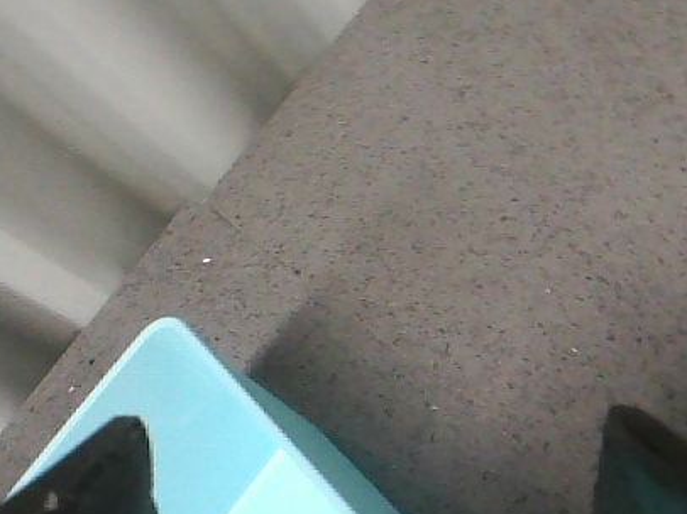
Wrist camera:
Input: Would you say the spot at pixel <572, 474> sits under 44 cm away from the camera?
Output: Yes
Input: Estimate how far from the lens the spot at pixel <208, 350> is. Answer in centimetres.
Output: I'd estimate 28.9 cm.
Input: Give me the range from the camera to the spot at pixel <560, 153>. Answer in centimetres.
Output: 38.9 cm.
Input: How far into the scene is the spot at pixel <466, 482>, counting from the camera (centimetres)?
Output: 33.3 cm from the camera.
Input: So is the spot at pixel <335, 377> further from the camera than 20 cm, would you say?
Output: Yes
